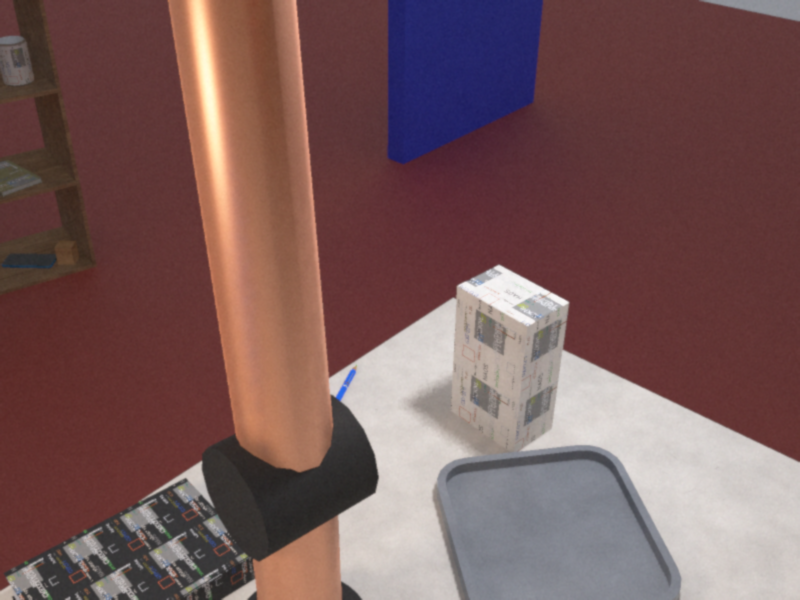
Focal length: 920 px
(1) What width must the gripper clear to close on the box @ (x=507, y=356)? Give it in cm. Tell me briefly.
Solution: In reality, the box @ (x=507, y=356) is 10.6 cm wide.
(2) Compute the real length of the box @ (x=507, y=356). Give it in cm. Tell me briefly.
Solution: In the real world, the longest dimension of the box @ (x=507, y=356) is about 17.2 cm.
